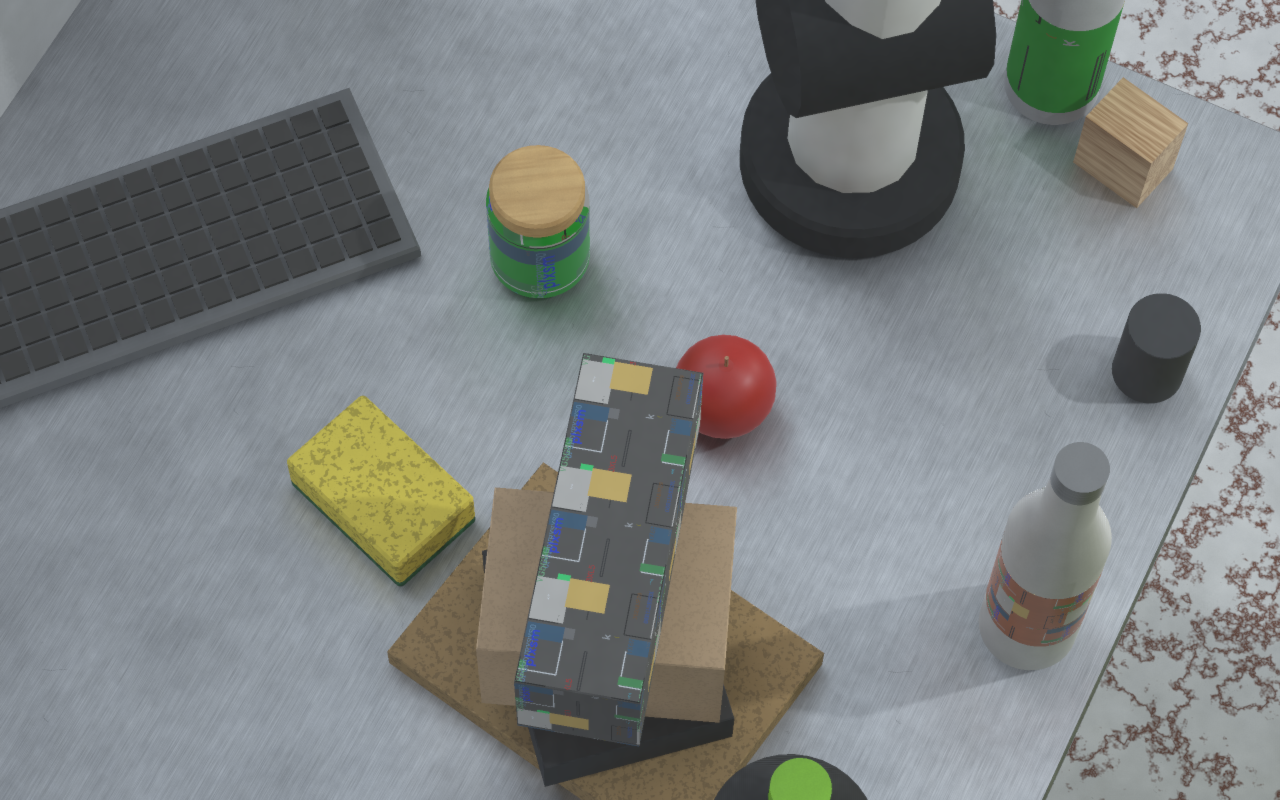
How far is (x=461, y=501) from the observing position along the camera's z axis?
182.8 centimetres

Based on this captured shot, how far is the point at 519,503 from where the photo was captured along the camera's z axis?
5.610 feet

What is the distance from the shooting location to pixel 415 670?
1.79 m

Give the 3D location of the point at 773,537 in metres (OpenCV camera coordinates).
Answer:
(0.082, 0.085, 1.857)

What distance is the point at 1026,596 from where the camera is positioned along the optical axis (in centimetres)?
172.5

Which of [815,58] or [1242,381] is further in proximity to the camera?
[1242,381]

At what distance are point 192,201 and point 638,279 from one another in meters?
0.29

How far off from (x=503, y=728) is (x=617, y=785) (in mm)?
76

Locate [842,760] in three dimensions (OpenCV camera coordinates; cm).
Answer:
(12.0, 21.4, 179.5)

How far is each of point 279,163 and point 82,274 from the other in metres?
0.14

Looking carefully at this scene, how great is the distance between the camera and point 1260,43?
2.89 metres

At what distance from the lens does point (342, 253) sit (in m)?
1.92

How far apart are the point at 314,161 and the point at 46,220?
0.574ft

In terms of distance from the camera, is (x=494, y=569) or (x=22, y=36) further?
(x=22, y=36)

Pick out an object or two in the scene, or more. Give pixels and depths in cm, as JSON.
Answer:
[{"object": "bottle", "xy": [1049, 563], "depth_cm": 168.7}, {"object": "jar", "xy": [538, 221], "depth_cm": 184.3}]

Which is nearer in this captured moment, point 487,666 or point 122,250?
point 487,666

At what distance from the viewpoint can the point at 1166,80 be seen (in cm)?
286.7

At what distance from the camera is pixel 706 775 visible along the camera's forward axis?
1768mm
